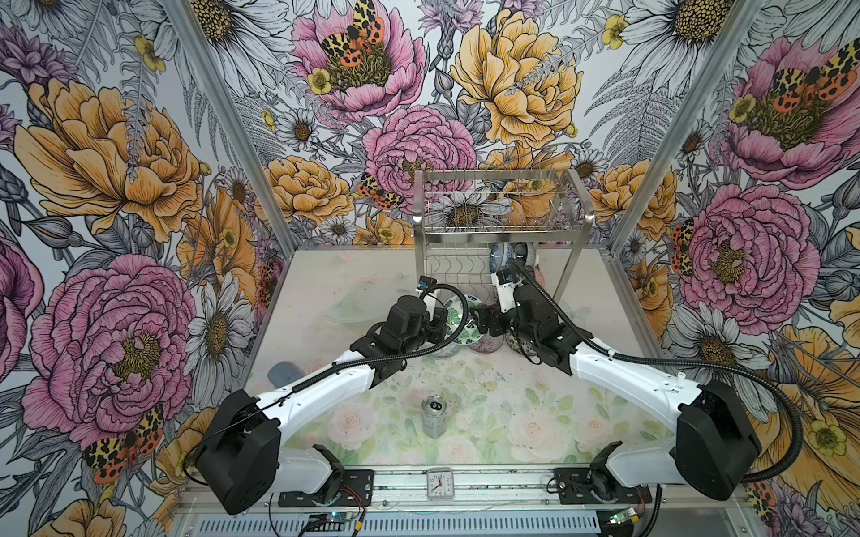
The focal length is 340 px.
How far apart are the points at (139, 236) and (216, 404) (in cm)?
45.0
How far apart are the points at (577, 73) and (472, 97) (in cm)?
26.1
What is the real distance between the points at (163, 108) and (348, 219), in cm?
55.7
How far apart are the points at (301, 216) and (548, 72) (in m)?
0.860
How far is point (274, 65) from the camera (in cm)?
81.4
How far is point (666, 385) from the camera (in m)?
0.480
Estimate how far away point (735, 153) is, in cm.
77.8
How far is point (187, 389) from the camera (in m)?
0.749
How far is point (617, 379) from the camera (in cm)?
52.5
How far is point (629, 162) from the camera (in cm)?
102.9
